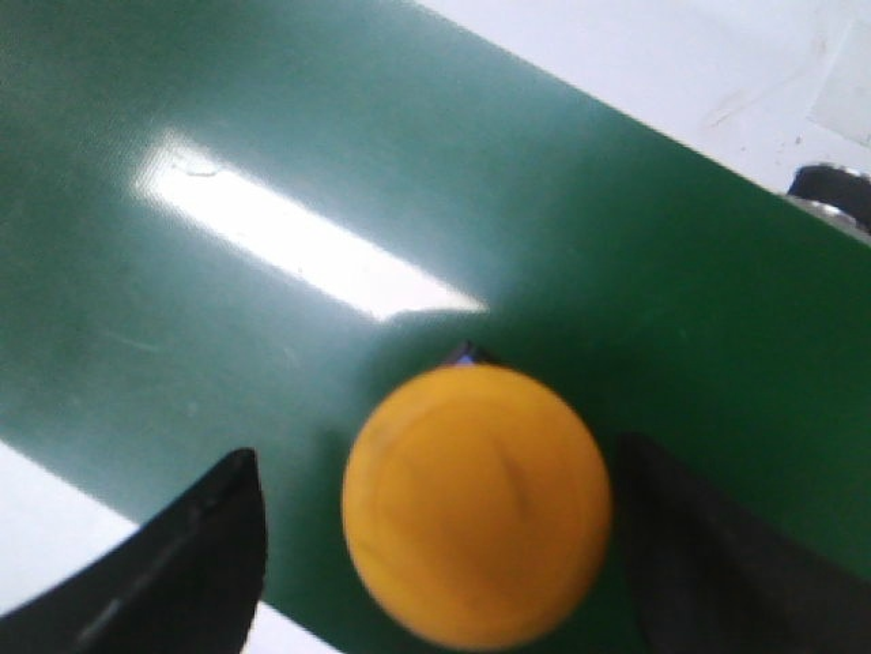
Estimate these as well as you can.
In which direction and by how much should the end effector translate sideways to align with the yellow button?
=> Right: 0.4 centimeters.
